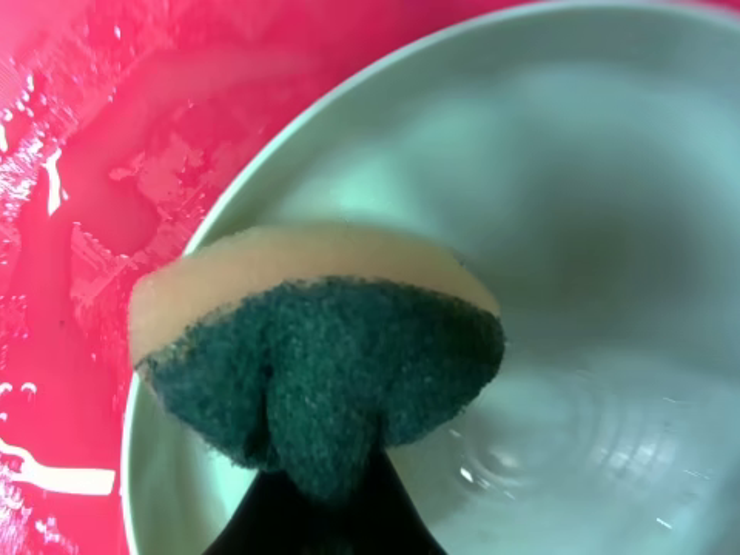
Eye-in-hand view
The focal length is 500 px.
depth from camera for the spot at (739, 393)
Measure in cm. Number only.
13.9

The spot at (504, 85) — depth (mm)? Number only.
106

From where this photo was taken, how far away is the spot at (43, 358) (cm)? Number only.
10.2

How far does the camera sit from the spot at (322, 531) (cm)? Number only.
7.5

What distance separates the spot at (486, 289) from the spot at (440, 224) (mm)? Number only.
19

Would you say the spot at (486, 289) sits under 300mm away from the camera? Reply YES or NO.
YES.

